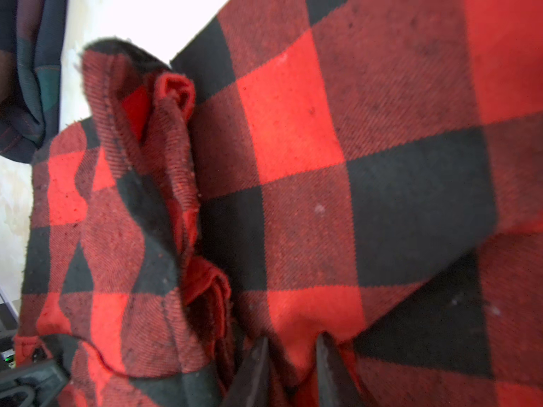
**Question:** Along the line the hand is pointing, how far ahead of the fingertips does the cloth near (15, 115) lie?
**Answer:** 5.6 inches

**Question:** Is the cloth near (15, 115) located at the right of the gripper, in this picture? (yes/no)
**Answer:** No

